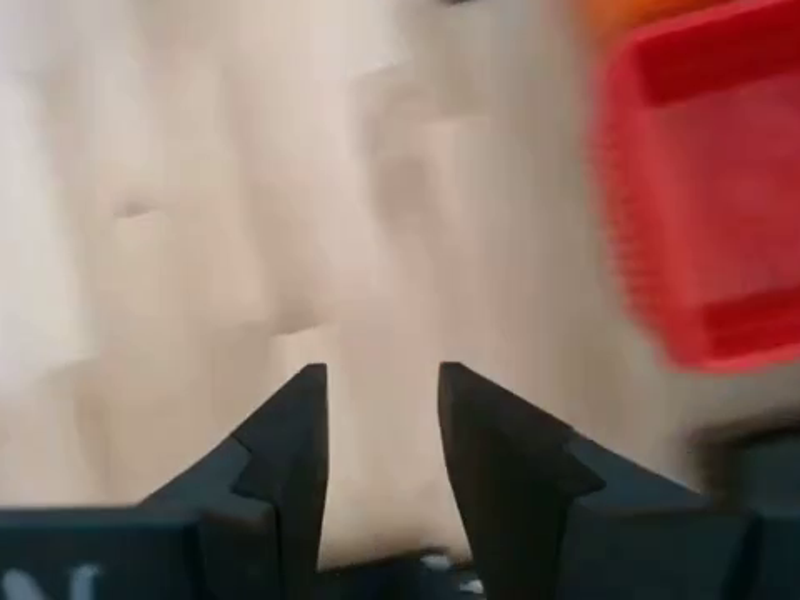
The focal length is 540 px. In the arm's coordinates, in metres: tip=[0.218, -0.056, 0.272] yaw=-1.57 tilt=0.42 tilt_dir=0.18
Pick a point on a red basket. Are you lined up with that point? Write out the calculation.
Red basket: pixel (737, 115)
Spot straight below the gripper: (384, 346)
Offset right in the picture ≈ 0.246 m
Offset up in the picture ≈ 0.162 m
Picture right, in the arm's axes = (cos(yaw), sin(yaw)) = (cos(-1.57), sin(-1.57)) = (0.001, -1.000)
Picture up, in the arm's axes = (-sin(yaw), cos(yaw)) = (1.000, 0.001)
Move = offset right × picture right + offset up × picture up = 0.246 × (0.001, -1.000) + 0.162 × (1.000, 0.001) = (0.162, -0.246) m
Goal = tip + move = (0.218, -0.056) + (0.162, -0.246) = (0.380, -0.302) m
Distance to move = √(0.162² + (-0.246)²) = 0.295 m
Lined up (within 0.02 m)? 0.295 ≥ 0.02, so no
